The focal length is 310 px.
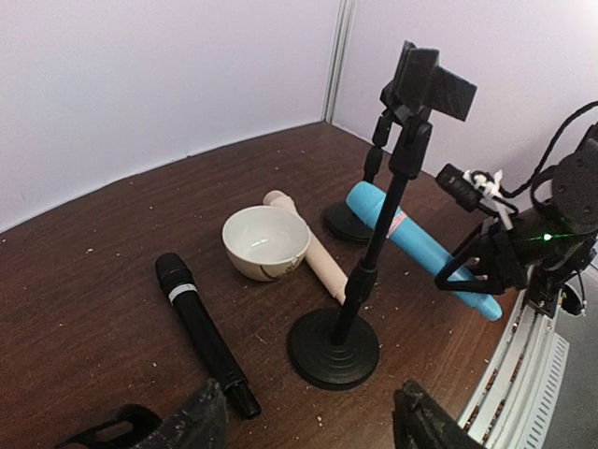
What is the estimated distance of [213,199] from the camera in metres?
0.558

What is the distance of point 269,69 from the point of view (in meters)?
0.731

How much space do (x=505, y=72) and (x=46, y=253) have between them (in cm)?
99.9

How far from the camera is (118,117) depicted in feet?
1.718

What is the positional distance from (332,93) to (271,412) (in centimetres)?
90.6

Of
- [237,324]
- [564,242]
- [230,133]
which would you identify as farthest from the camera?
[230,133]

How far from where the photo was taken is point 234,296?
40.2 centimetres

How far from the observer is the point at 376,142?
0.443 metres

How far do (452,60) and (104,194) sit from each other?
2.789ft

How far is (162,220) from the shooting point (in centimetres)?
49.6

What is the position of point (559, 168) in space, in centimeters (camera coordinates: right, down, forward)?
(20.2, -5.2, 19.2)

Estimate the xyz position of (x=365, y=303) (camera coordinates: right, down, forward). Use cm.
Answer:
(8.1, 9.6, 42.2)

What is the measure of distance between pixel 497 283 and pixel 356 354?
0.574 ft

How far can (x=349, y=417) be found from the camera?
297mm

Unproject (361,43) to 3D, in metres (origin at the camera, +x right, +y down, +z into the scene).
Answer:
(0.160, -0.561, 0.804)

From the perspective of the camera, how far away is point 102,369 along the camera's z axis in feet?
0.947

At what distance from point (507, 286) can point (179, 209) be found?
508mm

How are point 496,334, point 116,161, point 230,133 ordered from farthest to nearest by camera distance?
1. point 230,133
2. point 116,161
3. point 496,334

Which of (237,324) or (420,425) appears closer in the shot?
(420,425)

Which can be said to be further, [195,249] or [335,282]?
[195,249]

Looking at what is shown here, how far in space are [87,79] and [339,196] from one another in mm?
546

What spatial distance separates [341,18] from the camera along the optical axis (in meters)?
0.779

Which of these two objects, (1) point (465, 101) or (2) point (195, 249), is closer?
(1) point (465, 101)
